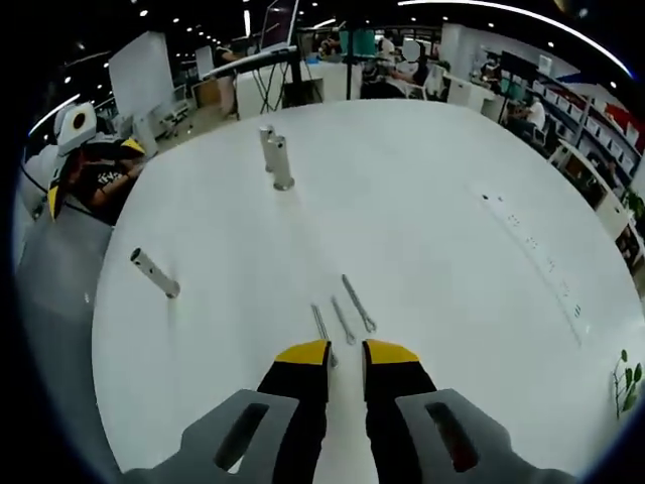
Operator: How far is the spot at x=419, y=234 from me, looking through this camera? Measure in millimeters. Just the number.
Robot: 205
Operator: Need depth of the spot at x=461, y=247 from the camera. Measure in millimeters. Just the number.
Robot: 195
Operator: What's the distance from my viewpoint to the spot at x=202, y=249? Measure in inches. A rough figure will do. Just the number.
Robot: 8
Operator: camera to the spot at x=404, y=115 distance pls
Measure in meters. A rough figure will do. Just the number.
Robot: 0.45
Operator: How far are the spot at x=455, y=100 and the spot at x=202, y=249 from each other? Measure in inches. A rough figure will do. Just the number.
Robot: 136
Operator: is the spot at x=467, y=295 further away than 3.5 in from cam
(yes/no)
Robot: yes
